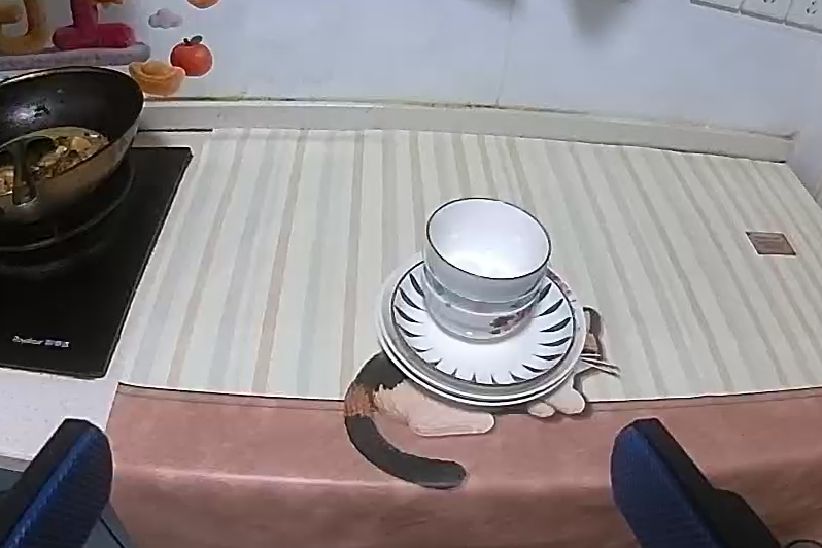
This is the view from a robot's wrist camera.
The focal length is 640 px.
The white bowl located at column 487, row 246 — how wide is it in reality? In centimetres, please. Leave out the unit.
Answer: 11.3
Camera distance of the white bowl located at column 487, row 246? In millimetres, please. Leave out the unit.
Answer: 603
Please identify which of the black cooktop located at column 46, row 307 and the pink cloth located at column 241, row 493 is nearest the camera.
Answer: pink cloth
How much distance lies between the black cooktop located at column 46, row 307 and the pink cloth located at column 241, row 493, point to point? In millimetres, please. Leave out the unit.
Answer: 310
